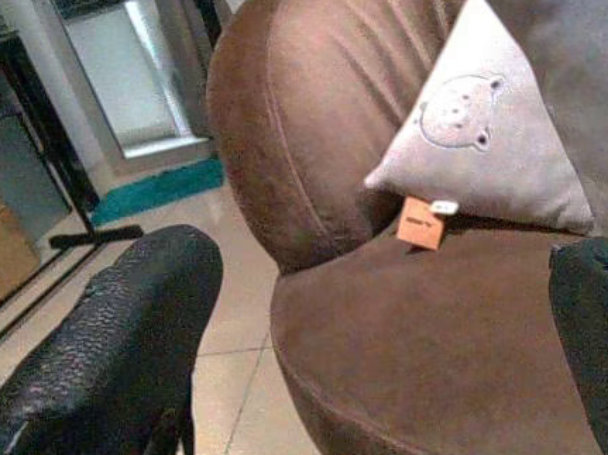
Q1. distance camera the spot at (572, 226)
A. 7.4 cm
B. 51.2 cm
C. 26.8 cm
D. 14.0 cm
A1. B. 51.2 cm

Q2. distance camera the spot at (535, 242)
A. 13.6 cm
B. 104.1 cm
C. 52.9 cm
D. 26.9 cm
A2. C. 52.9 cm

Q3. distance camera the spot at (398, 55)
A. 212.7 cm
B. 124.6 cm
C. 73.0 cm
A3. C. 73.0 cm

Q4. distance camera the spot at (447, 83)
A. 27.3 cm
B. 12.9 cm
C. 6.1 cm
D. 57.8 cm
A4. D. 57.8 cm

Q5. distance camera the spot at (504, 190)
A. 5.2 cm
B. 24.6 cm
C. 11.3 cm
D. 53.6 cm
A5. D. 53.6 cm

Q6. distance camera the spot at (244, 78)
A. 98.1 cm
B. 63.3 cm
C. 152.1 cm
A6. B. 63.3 cm

